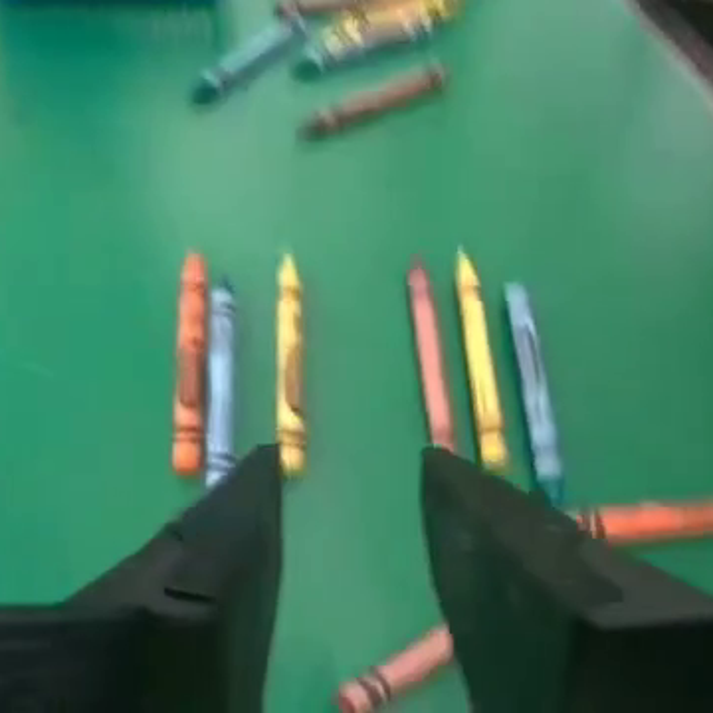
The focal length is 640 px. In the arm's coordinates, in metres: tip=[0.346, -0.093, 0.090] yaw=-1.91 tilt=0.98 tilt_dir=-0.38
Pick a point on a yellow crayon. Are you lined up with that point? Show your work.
Yellow crayon: at (486, 412)
Where the gripper would land if it went straight down: (313, 619)
Offset right in the image ≈ 0.059 m
Offset up in the image ≈ 0.065 m
Image right, in the arm's axes = (cos(yaw), sin(yaw)) = (cos(-1.91), sin(-1.91)) = (-0.333, -0.943)
Image up, in the arm's axes = (-sin(yaw), cos(yaw)) = (0.943, -0.333)
Move = offset right * image right + offset up * image up = 0.059 * (-0.333, -0.943) + 0.065 * (0.943, -0.333) = (0.042, -0.077) m
Goal = tip + move = (0.346, -0.093) + (0.042, -0.077) = (0.388, -0.170) m
Distance to move = sqrt(0.042^2 + (-0.077)^2) = 0.088 m
Lined up (within 0.02 m)? 0.088 >= 0.02, so no
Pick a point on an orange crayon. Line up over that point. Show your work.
Orange crayon: at (193, 304)
Where the gripper would land if it went straight down: (313, 619)
Offset right in the image ≈ -0.044 m
Offset up in the image ≈ 0.106 m
Image right, in the arm's axes = (cos(yaw), sin(yaw)) = (cos(-1.91), sin(-1.91)) = (-0.333, -0.943)
Image up, in the arm's axes = (-sin(yaw), cos(yaw)) = (0.943, -0.333)
Move = offset right * image right + offset up * image up = -0.044 * (-0.333, -0.943) + 0.106 * (0.943, -0.333) = (0.115, 0.006) m
Goal = tip + move = (0.346, -0.093) + (0.115, 0.006) = (0.461, -0.087) m
Distance to move = sqrt(0.115^2 + 0.006^2) = 0.115 m
Lined up before the move (within 0.02 m)? 0.115 >= 0.02, so no
